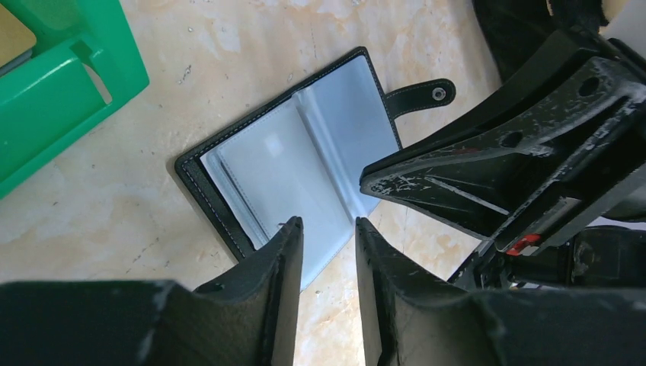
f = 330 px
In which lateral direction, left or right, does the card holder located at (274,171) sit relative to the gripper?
left
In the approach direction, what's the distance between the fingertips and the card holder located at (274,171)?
0.036 m
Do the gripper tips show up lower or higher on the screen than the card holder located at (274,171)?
lower
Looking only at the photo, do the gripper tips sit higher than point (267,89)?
no
